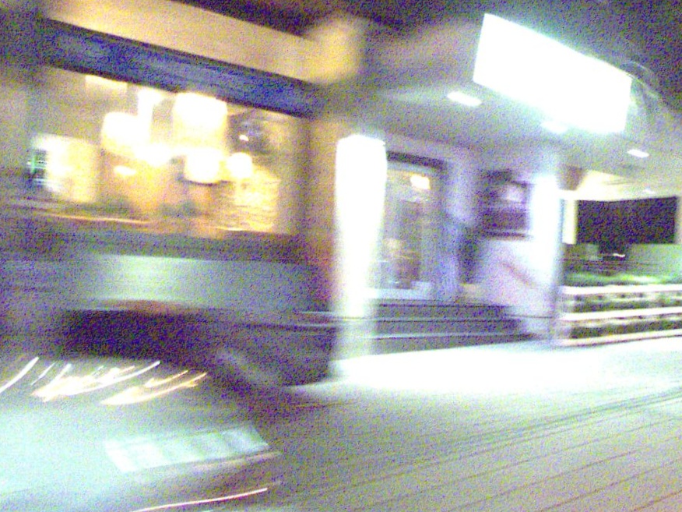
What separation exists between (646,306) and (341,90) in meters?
6.14

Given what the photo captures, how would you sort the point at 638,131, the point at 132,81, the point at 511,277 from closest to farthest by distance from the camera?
the point at 132,81 → the point at 638,131 → the point at 511,277

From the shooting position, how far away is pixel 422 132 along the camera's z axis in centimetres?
1150

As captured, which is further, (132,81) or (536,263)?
(536,263)

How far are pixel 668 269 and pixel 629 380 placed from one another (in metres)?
5.88

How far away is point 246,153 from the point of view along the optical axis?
9.97 meters

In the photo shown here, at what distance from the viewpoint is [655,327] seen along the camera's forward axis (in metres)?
12.2

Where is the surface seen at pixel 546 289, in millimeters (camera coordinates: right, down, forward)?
(2972, 466, 11273)

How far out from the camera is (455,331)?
399 inches

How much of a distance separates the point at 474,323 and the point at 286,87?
4.07 meters

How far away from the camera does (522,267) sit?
11524mm

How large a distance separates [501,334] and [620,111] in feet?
10.8

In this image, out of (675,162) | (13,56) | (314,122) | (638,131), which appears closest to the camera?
(13,56)

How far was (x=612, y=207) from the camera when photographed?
3500 cm

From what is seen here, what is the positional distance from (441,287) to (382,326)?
2.48 metres

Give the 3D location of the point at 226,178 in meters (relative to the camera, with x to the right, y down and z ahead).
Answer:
(-2.69, -1.74, 18.02)

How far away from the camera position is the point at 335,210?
9.03 metres

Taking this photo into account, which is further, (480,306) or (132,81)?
(480,306)

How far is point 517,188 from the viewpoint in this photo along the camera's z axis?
458 inches

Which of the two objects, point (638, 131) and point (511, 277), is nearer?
point (638, 131)

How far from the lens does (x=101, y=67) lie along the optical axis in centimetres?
763

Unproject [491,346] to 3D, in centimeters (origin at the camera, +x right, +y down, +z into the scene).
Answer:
(196, 113, 1008)

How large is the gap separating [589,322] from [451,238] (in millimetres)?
2358
